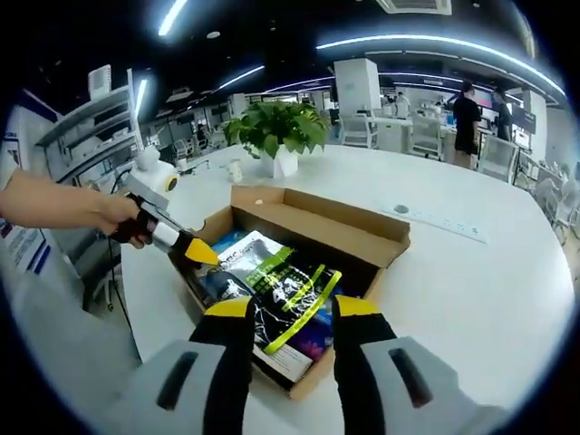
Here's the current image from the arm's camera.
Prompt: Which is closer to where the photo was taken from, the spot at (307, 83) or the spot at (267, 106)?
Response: I'd say the spot at (267, 106).

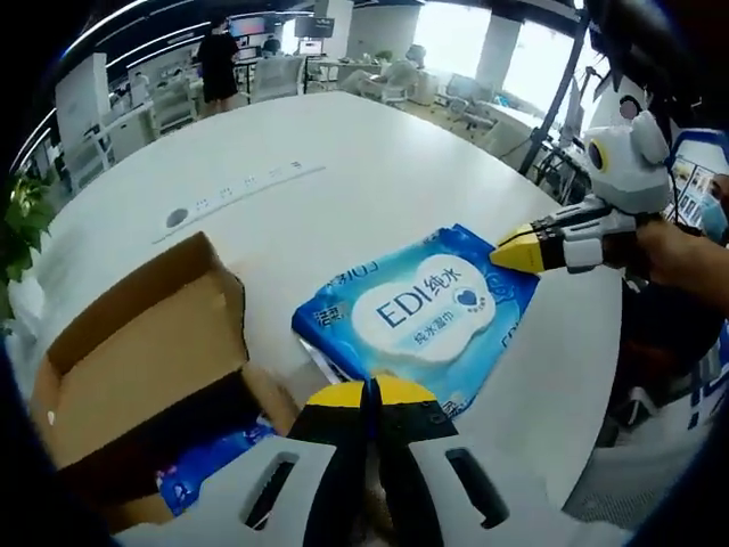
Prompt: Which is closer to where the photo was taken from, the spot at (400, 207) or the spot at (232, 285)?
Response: I'd say the spot at (232, 285).

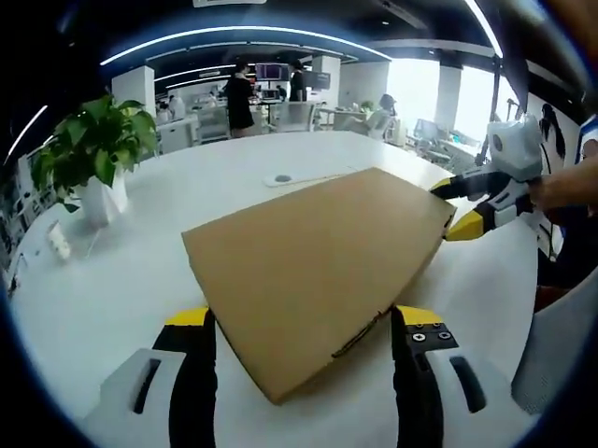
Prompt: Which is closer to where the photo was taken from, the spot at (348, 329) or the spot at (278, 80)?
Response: I'd say the spot at (348, 329).

